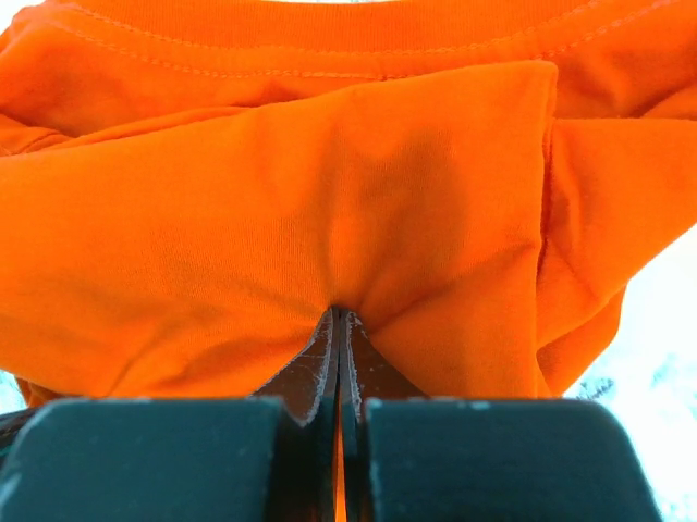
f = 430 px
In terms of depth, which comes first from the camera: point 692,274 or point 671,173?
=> point 671,173
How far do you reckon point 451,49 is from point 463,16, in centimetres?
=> 1.0 cm
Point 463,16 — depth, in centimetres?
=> 12.8 cm
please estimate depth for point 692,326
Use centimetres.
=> 14.0 cm
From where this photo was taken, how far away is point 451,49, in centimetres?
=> 13.0 cm
